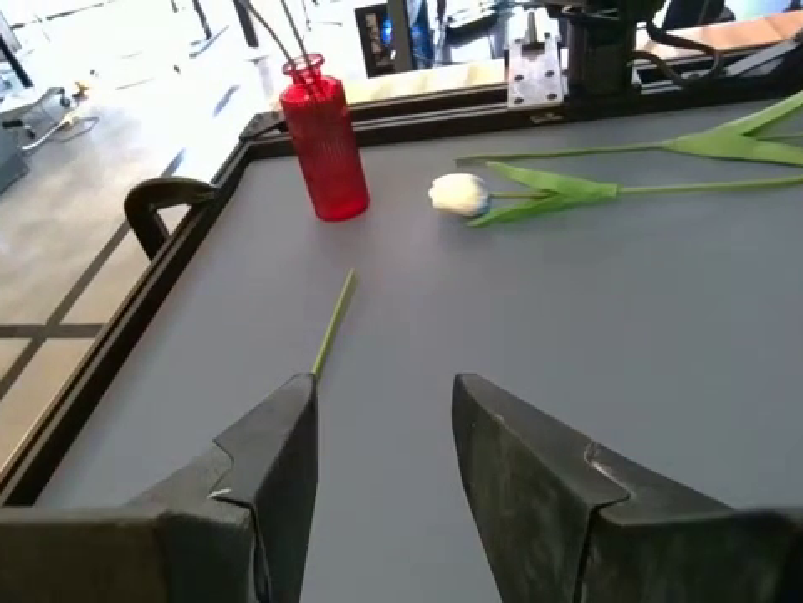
If the arm reached for the image centre instead of the leaf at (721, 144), which way would it need to shift to reach the leaf, left or right?

right

Suppose the gripper grabbed at its current spot and missed the leaf; from the camera's view, was the leaf to the left or right of the miss?

right

